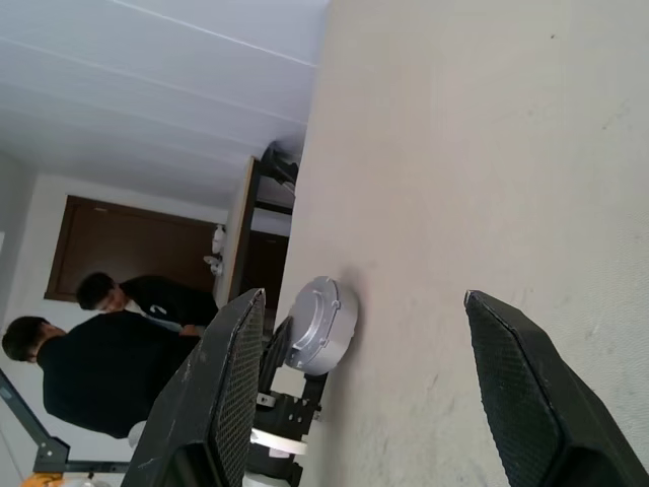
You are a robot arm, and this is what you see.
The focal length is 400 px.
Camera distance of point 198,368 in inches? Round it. 3 inches.
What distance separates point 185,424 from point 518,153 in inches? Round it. 8 inches.
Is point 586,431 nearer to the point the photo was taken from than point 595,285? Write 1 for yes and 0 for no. 1
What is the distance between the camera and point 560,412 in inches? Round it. 3 inches.
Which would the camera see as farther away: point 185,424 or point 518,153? Point 518,153.
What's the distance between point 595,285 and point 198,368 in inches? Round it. 6 inches.
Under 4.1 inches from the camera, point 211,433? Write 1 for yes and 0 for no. 1
